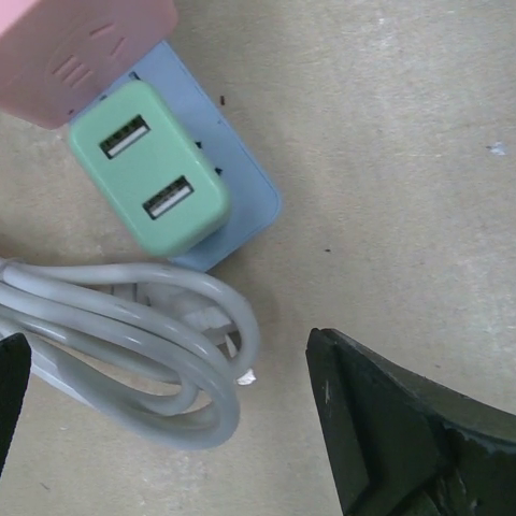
Would the gripper's fingertips pass the pink socket cube at <27, 54> on a forward move of 0.014 m?
A. Yes
B. No
B
is the plug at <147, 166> farther than 0.1 m from the gripper fingertips, measured straight-line?
A. Yes
B. No
B
Someone wants to drag the pink socket cube at <27, 54> to the plug. Do they drag it right or left in the picture?
A. left
B. right
B
Assuming the pink socket cube at <27, 54> stays put, should the plug be carried down or up in the picture to reach it?
A. up
B. down
A
